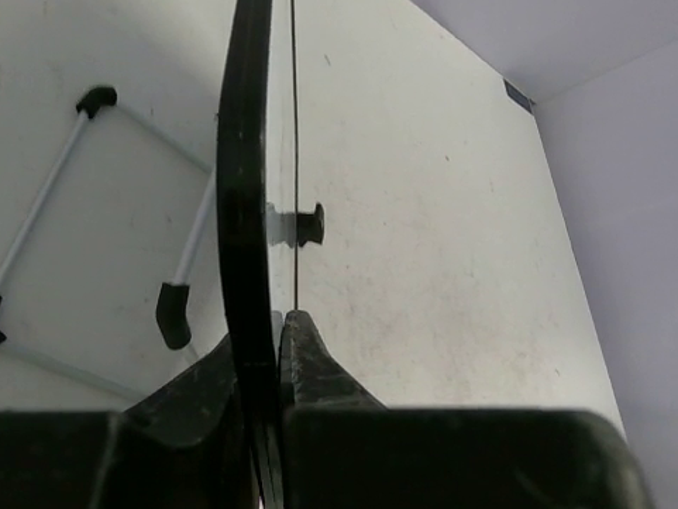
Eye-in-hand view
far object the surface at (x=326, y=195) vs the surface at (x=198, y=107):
surface at (x=326, y=195)
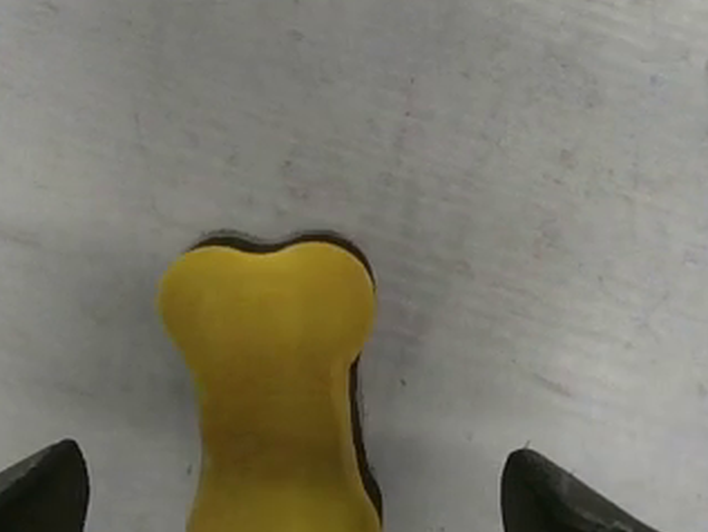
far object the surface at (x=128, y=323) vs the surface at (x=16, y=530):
surface at (x=128, y=323)
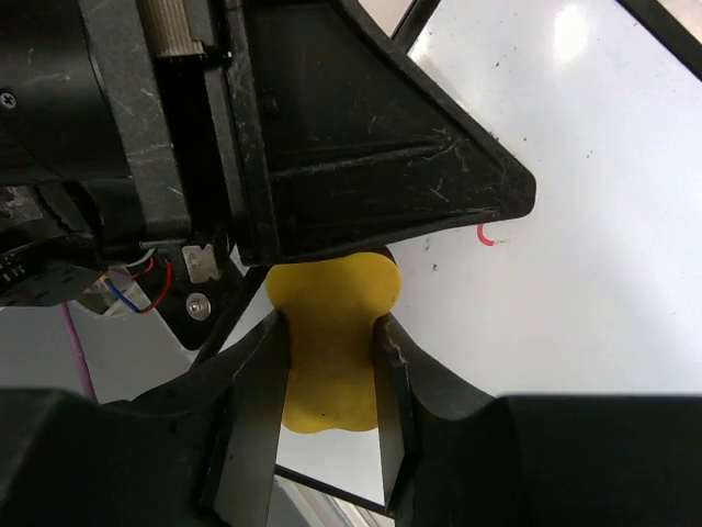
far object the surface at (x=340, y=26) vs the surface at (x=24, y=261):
surface at (x=24, y=261)
